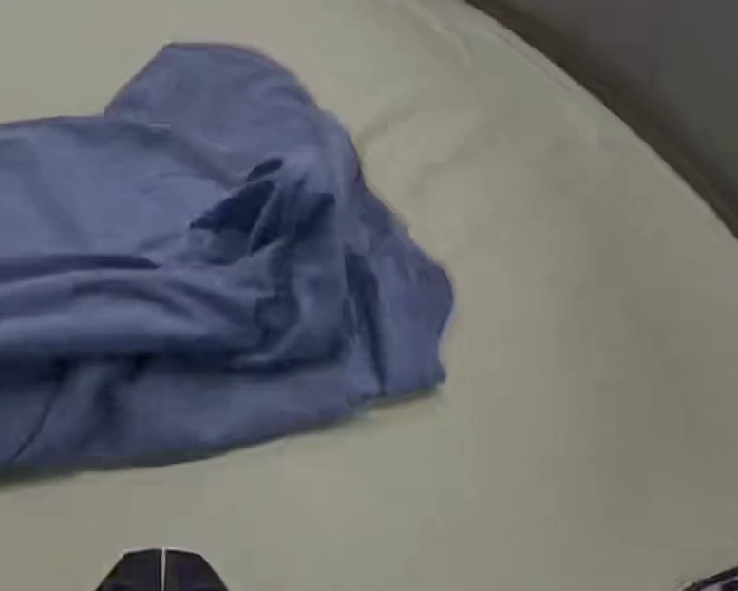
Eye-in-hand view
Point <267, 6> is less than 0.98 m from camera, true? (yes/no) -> yes
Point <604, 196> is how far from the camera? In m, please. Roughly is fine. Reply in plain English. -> Looking through the camera, point <604, 196> is about 0.51 m away.
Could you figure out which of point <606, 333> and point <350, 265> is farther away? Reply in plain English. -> Of the pair point <606, 333> and point <350, 265>, the one farther out is point <606, 333>.
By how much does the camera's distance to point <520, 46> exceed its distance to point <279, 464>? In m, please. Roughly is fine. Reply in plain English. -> The depth gap between point <279, 464> and the farther point <520, 46> is 0.63 m.
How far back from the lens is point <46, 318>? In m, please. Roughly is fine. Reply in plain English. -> Point <46, 318> has a depth from the camera of 0.21 m.
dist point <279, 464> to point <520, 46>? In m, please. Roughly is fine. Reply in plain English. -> Point <279, 464> and point <520, 46> are 0.86 m apart.
